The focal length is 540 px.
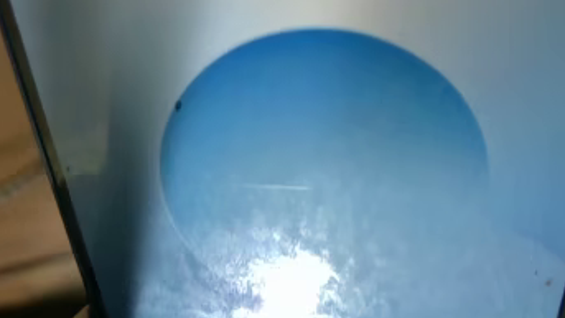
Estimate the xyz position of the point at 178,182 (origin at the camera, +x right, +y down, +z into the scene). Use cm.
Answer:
(-1.4, 0.3, 7.6)

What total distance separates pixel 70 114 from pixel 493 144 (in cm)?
5.6

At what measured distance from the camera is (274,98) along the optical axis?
69 mm

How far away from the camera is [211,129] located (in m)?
0.072

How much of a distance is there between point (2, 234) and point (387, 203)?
1.080ft

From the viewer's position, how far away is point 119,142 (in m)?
0.075

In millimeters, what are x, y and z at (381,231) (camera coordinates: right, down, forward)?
(14, 10, 76)

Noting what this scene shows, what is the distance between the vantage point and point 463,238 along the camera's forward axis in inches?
2.94

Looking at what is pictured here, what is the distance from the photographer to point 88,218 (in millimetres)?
81

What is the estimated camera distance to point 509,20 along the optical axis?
6.1 centimetres

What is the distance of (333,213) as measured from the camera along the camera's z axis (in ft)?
0.246

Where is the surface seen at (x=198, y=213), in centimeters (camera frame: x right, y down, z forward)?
(-1.2, 0.8, 7.8)

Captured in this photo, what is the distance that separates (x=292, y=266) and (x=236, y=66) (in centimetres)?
3.1

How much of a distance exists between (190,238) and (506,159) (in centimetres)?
4.6

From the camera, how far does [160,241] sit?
0.266ft

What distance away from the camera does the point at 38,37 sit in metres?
0.069

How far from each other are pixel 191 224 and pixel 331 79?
0.030m

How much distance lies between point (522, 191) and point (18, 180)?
266 millimetres
